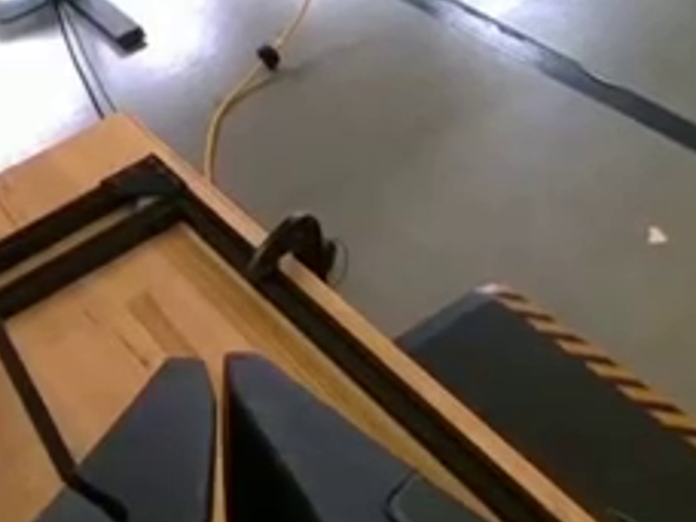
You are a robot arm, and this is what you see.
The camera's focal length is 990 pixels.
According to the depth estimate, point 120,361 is 778 mm from the camera.
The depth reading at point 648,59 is 2473 mm.
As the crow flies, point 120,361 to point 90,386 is 32 mm.
